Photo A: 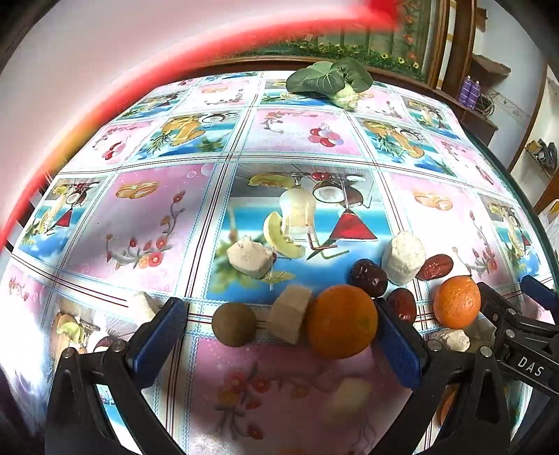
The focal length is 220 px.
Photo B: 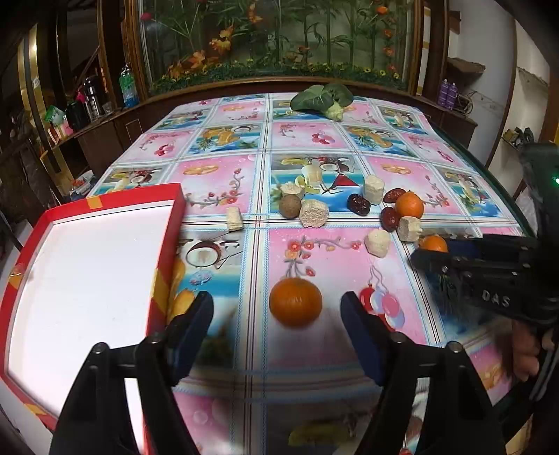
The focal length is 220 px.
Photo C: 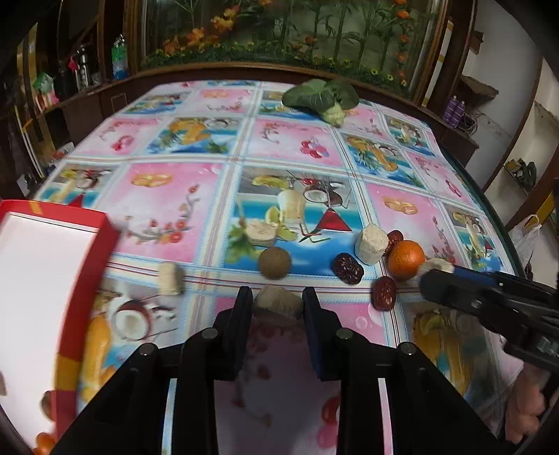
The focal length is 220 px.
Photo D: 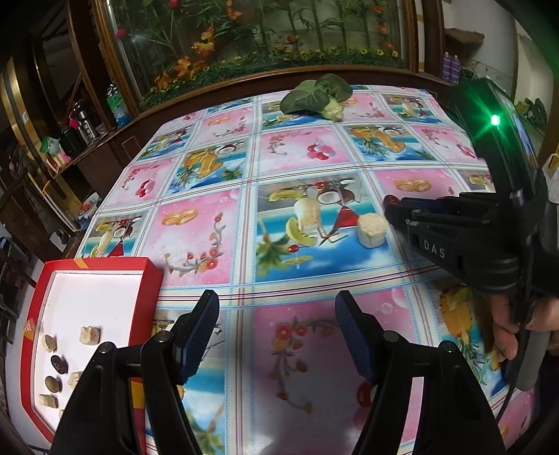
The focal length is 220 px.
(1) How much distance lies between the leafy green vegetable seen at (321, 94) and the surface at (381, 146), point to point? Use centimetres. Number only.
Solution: 14.9
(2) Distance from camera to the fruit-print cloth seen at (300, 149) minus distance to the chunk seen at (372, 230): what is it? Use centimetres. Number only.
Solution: 13.4
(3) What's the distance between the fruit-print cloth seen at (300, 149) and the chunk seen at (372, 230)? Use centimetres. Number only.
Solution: 18.7
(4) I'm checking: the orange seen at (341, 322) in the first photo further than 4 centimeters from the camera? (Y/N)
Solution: Y
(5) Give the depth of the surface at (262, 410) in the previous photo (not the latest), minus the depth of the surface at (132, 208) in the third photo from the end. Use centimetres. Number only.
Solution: -12.7
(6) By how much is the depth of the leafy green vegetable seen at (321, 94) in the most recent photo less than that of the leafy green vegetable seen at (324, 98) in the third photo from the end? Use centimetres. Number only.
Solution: 7.2
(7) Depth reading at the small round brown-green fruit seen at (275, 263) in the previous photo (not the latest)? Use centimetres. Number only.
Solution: 14.9
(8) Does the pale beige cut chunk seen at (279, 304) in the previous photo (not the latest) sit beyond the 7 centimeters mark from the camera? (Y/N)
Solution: Y
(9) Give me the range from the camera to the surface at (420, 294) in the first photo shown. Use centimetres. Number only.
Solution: 11.6
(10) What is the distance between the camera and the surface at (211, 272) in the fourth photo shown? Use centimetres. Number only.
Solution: 19.4
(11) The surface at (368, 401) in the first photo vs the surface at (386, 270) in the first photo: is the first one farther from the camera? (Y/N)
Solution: N
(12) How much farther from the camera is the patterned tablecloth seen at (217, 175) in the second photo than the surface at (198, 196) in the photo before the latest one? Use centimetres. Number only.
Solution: 7.8
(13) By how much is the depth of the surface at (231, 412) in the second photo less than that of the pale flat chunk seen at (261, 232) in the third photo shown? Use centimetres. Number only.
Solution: 6.1
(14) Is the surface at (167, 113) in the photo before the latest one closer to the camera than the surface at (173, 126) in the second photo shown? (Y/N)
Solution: Y
